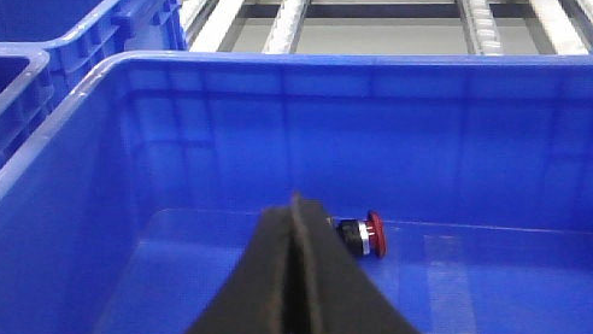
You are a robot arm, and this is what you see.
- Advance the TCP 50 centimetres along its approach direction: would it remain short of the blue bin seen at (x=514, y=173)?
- No
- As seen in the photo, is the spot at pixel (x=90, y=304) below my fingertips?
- Yes.
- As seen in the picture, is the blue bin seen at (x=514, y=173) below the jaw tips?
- No.
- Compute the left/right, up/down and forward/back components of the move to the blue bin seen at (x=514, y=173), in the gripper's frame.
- In the end effector's own frame, reaching the blue bin seen at (x=514, y=173) takes a move of 7.1 inches to the right, 6.4 inches down and 12.9 inches forward.
